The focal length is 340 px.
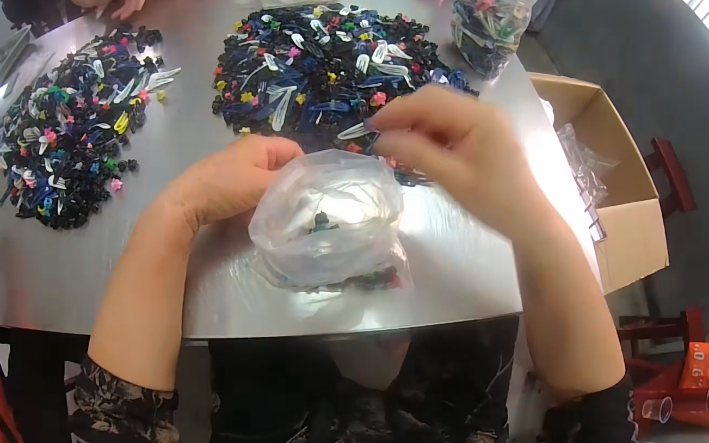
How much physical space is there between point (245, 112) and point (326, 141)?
10.9 centimetres

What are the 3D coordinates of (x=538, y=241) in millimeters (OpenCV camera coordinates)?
(126, 11, 205)

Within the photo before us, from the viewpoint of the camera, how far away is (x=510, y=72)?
0.456 metres

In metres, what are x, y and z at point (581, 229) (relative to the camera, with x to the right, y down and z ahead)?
(0.298, 0.004, 0.367)

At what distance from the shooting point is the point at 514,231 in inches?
8.12

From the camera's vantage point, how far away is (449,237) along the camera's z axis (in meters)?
0.386

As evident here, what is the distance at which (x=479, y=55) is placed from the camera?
1.436ft

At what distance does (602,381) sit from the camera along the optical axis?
0.213m

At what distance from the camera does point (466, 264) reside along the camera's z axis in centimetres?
38.1

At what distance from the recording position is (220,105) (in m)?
0.378

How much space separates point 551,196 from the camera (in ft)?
1.236

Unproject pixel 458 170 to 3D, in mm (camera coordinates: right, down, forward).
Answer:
(61, -31, 192)

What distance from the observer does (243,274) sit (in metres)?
0.305
